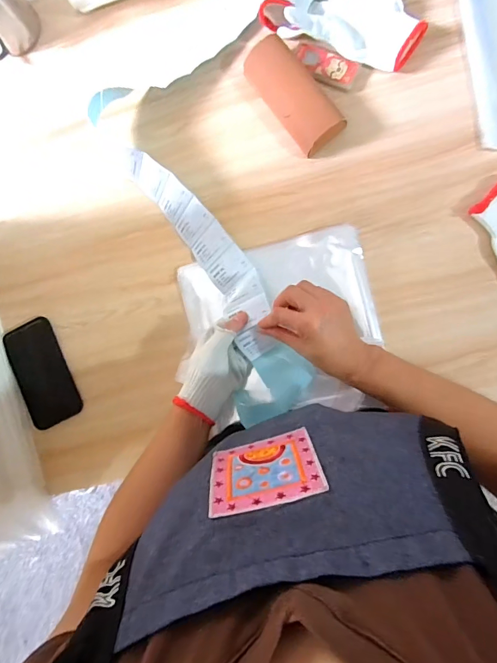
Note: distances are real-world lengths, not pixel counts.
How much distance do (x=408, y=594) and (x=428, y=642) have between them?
2.1 centimetres

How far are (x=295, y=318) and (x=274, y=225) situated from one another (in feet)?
0.59

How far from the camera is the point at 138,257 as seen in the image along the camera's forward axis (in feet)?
1.89

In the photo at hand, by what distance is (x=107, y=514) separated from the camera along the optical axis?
414mm

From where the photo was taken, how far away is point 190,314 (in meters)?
0.54

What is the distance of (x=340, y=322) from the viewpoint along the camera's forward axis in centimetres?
42.6

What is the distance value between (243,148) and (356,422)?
1.344ft

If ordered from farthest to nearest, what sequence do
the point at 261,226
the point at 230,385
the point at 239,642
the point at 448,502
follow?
the point at 261,226
the point at 230,385
the point at 448,502
the point at 239,642

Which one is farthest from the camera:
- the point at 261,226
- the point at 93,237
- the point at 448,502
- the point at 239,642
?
the point at 93,237

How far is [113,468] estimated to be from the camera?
550 millimetres

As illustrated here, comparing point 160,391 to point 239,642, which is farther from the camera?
point 160,391

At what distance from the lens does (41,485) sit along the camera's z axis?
563 mm

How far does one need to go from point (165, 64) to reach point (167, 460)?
1.799ft

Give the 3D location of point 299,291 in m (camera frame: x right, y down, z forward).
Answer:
(0.057, -0.044, 0.432)

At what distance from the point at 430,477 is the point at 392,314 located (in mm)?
299

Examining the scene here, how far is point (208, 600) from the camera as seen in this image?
0.691 ft

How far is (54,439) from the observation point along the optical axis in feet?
1.86

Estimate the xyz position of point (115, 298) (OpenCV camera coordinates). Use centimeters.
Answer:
(-19.5, -4.8, 57.6)

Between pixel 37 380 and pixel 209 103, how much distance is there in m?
0.47

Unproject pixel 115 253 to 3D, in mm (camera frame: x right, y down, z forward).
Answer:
(-198, -116, 586)

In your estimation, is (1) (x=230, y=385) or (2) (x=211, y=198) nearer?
(1) (x=230, y=385)

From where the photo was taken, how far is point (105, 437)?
55.6 centimetres

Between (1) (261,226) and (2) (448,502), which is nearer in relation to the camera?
(2) (448,502)
